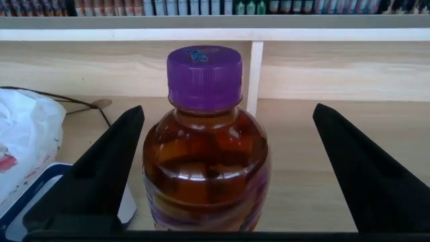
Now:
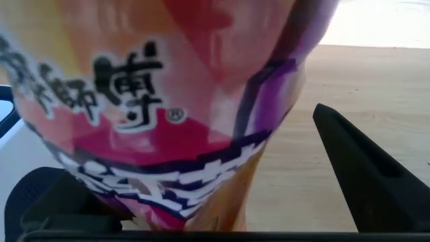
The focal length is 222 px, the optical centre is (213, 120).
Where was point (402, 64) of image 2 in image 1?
[393, 121]
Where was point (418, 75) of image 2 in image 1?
[407, 133]
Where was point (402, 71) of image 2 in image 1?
[392, 129]
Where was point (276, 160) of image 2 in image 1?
[276, 217]
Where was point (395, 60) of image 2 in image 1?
[388, 117]
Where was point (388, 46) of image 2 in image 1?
[383, 102]
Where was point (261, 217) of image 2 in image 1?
out of view
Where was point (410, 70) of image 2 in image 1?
[400, 127]
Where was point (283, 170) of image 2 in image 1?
[282, 225]
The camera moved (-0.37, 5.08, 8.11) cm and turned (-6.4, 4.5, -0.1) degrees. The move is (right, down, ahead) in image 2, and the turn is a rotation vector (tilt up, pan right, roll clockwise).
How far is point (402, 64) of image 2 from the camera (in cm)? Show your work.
Match in image 1: (393, 121)
Lens distortion: small
Without the rotation = (393, 121) rotated by (6.4, -4.5, 0.1) degrees = (367, 97)
Disparity in x = 367 - 402 = -35 px
Pixels from centre = 367 - 213 = 154 px
Depth = (focal length * move right - pixels from centre * move ahead) / disparity = (222 * (-0.37) - 154 * 8.11) / (-35) = (-82.14 - 1248.94) / (-35) = -1331.08 / (-35) = 38.0 cm
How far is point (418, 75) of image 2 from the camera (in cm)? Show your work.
Match in image 1: (407, 133)
Lens distortion: small
Without the rotation = (407, 133) rotated by (6.4, -4.5, 0.1) degrees = (378, 108)
Disparity in x = 378 - 418 = -40 px
Pixels from centre = 378 - 213 = 165 px
Depth = (focal length * move right - pixels from centre * move ahead) / disparity = (222 * (-0.37) - 165 * 8.11) / (-40) = (-82.14 - 1338.15) / (-40) = -1420.29 / (-40) = 35.5 cm
